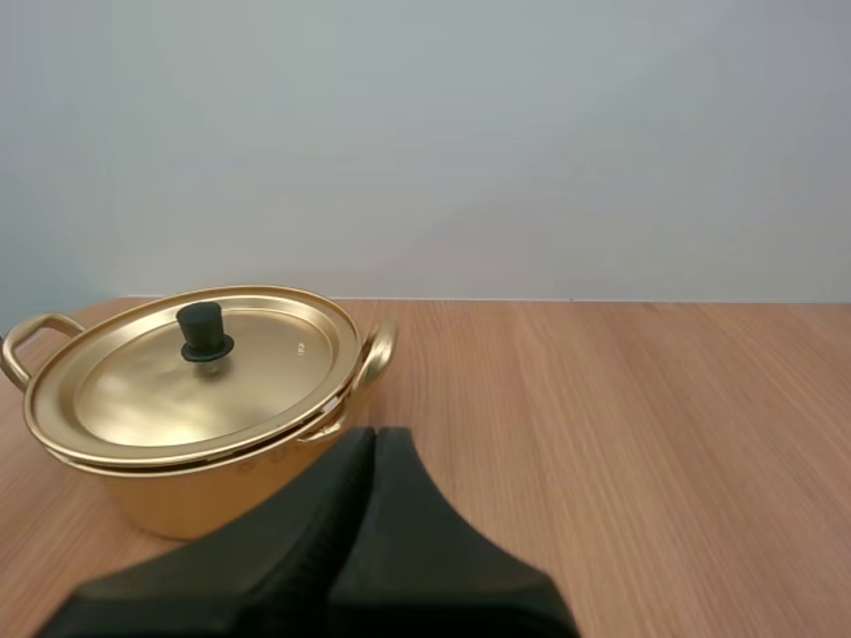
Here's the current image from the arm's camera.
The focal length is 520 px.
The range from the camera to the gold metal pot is 10 in.
